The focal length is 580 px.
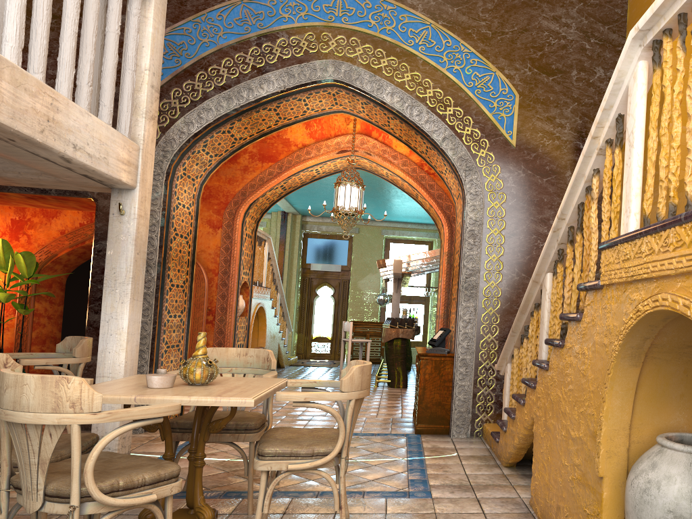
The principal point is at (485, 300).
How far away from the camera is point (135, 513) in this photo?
4.12 metres

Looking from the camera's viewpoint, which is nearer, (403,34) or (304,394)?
(304,394)

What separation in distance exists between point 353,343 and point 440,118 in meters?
11.1

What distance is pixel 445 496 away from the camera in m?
4.85

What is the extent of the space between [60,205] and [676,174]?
26.1ft

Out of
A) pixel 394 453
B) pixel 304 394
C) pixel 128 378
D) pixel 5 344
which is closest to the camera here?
pixel 304 394

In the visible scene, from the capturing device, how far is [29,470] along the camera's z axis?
2.62 meters

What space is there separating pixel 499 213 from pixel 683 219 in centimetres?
524

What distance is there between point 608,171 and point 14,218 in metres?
10.4

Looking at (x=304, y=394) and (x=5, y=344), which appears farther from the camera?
(x=5, y=344)

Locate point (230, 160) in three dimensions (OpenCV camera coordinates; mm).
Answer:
(-4478, -2449, 10051)

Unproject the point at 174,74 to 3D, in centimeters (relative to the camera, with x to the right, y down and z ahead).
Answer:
(-378, -271, 691)

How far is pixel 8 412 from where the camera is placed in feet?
8.39

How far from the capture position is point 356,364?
13.6 ft

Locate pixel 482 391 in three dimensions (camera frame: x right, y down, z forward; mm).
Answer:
(-13, 1166, 7386)

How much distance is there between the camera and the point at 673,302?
2.41 meters

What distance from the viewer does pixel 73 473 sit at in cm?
256

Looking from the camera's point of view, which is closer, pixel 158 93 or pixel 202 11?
pixel 158 93

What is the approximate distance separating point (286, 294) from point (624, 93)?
1543 cm

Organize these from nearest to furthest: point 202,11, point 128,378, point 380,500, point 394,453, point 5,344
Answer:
point 128,378 → point 380,500 → point 394,453 → point 202,11 → point 5,344

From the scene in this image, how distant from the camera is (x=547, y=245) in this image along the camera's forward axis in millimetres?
4625

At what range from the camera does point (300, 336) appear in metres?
17.8

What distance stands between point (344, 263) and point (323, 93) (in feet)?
35.8
